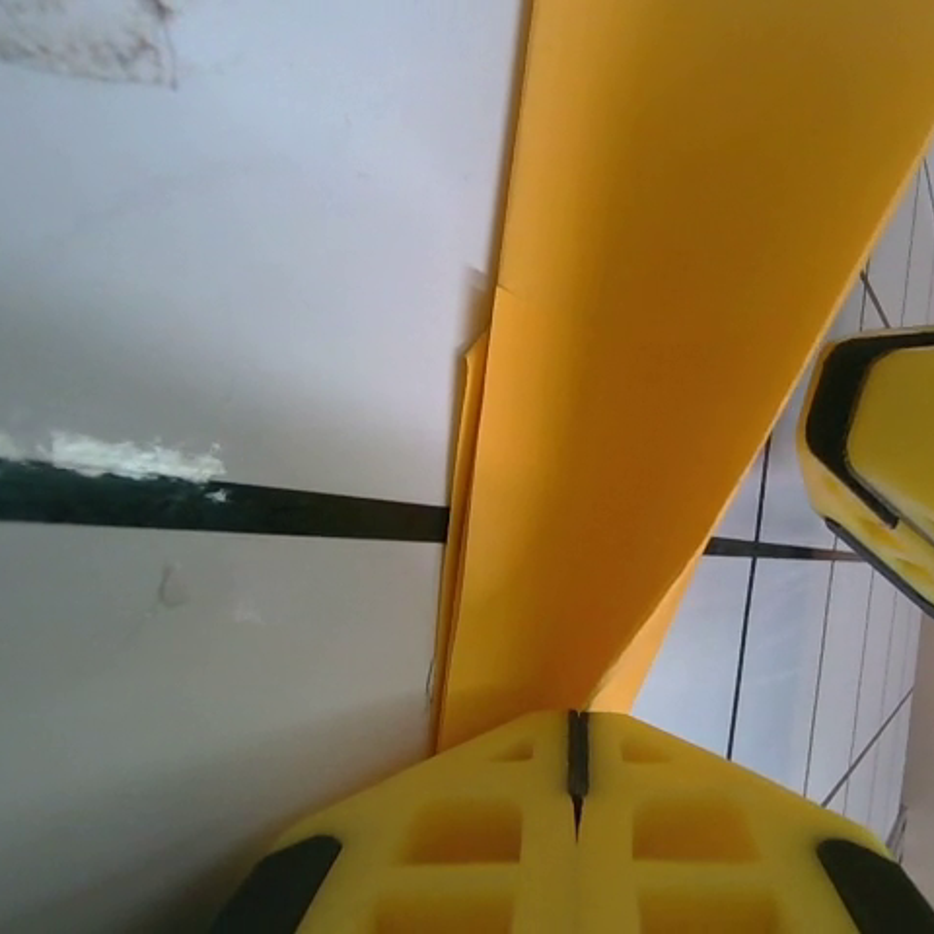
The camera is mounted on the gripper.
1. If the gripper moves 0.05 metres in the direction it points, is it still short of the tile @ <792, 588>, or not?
yes
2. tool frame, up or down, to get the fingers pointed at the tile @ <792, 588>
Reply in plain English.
In the tool frame, the vertical direction toward the tile @ <792, 588> is down.
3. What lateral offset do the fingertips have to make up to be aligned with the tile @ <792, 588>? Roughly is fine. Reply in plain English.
0.06 metres to the right or so.
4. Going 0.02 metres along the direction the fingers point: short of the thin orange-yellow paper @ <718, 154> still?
yes
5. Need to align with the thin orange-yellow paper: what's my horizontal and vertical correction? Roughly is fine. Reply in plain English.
0.02 metres to the right and 0.07 metres up should do it.
